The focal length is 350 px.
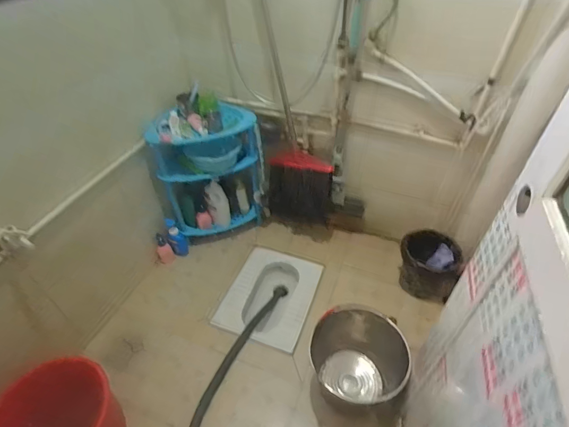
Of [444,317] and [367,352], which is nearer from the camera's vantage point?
[444,317]

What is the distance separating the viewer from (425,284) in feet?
5.238

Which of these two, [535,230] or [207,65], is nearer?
[535,230]

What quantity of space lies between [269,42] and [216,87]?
0.337 meters

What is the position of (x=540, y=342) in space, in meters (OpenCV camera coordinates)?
(0.333, 0.168, 0.449)

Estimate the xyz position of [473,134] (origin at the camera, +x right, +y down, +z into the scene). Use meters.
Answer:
(0.720, -0.303, 1.320)

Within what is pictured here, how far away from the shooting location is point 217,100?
5.398ft

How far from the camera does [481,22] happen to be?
1.160 m

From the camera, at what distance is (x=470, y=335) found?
0.698 meters

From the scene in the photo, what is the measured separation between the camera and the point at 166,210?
5.909 ft

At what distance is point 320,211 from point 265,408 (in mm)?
935

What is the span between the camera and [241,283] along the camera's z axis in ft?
5.511

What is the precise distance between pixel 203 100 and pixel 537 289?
152.9 cm

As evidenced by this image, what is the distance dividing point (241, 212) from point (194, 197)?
10.91 inches

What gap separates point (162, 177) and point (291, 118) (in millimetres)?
658

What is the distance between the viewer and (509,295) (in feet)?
1.868

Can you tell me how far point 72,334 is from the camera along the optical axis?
4.320 feet

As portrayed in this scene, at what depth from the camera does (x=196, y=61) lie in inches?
63.28

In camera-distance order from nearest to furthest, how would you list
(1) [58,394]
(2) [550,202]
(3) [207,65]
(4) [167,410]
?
(2) [550,202] < (1) [58,394] < (4) [167,410] < (3) [207,65]

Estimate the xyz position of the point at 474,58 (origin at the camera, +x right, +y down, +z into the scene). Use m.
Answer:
(0.669, -0.548, 1.222)

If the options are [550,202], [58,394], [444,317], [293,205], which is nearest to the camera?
[550,202]

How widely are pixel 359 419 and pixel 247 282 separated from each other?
749 mm

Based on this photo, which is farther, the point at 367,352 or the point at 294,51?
the point at 294,51
